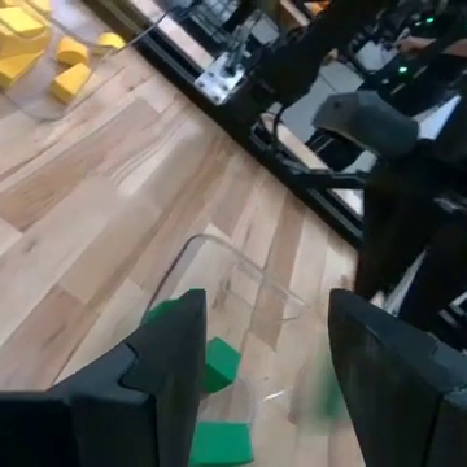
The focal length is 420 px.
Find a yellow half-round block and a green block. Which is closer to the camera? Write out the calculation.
Yellow half-round block: pixel (68, 83), depth ≈ 43.7 cm
Green block: pixel (223, 357), depth ≈ 35.5 cm
Compare the depths: 35.5 < 43.7
Answer: green block
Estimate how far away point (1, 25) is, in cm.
37.3
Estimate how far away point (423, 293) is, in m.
0.244
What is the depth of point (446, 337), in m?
0.778
